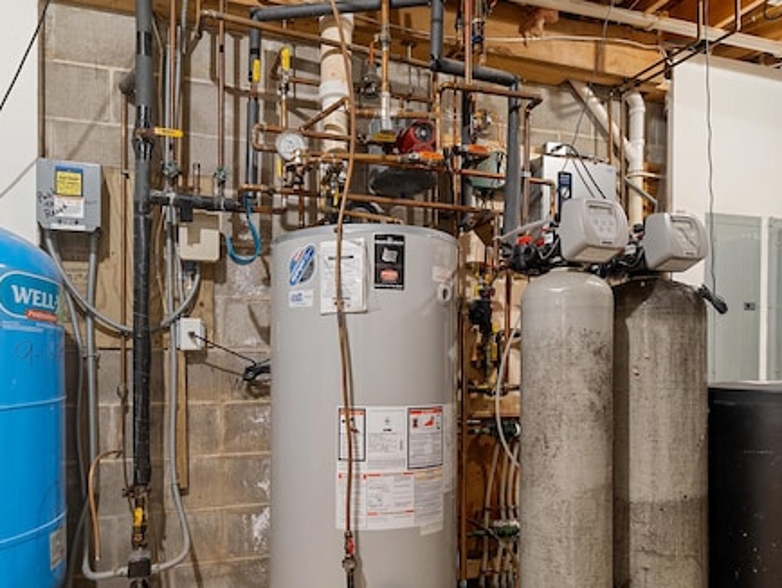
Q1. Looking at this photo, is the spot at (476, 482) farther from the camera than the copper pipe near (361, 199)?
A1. Yes.

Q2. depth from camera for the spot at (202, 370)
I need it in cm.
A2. About 188.3cm.

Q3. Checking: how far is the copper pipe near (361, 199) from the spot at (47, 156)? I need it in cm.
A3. About 85.4cm.

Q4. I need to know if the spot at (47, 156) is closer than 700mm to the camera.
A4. No.

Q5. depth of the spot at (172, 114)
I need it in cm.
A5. About 180.0cm.

